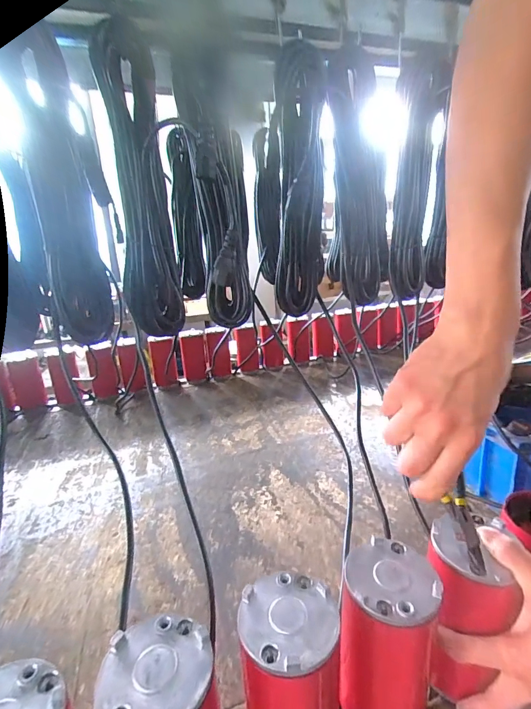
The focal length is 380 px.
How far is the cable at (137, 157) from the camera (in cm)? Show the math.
Endpoints: (114, 16), (161, 337)
Physical span ≈ 40.4 cm
Apparent span = √((161 − 114)² + (337 − 16)²) = 324 px
Depth = focal length × physical span / apparent span = 380 × 40.4 / 324 = 47.4 cm
